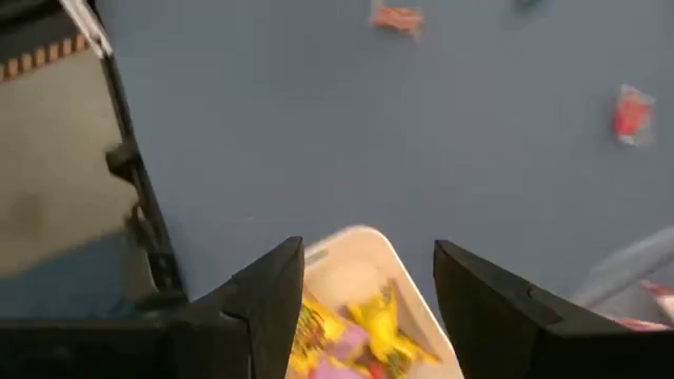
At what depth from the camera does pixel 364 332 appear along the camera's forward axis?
26.1 cm

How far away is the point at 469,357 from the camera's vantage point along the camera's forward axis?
0.270 feet

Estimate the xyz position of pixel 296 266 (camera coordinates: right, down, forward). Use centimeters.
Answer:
(-1.2, 2.0, 9.0)

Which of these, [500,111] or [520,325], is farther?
[500,111]

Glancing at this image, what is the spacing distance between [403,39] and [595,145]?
23.5cm

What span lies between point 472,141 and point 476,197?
0.061 metres

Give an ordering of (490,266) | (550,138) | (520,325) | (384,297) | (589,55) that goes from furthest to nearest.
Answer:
(589,55)
(550,138)
(384,297)
(490,266)
(520,325)

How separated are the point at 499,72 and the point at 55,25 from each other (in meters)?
0.576

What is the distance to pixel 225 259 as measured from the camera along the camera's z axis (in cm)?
32.9

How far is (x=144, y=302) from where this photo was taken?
278 millimetres

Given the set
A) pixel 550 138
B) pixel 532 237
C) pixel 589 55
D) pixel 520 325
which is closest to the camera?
pixel 520 325

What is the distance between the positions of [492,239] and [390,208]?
99 millimetres

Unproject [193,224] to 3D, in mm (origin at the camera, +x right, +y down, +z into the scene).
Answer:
(-149, 34, 344)

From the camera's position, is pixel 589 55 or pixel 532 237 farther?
pixel 589 55

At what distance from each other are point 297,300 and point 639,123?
411 mm

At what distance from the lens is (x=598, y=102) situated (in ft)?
1.180

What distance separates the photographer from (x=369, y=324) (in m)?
0.264

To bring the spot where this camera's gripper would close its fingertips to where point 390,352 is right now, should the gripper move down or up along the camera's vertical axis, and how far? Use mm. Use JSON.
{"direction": "down", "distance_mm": 102}

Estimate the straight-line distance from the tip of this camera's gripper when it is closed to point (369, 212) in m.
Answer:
0.227

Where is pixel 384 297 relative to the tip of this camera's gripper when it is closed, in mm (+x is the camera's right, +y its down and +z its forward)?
(24, 65, 159)

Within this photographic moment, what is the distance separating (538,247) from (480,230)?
53 millimetres

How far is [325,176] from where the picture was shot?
35.2cm

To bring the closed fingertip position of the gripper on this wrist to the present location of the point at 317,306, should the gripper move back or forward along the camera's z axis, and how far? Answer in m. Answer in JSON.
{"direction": "forward", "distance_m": 0.168}

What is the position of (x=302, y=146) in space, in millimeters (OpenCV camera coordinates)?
(-40, -47, 366)

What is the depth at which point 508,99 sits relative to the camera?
0.368m

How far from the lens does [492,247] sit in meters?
0.316

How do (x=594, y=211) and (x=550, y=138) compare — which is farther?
(x=550, y=138)
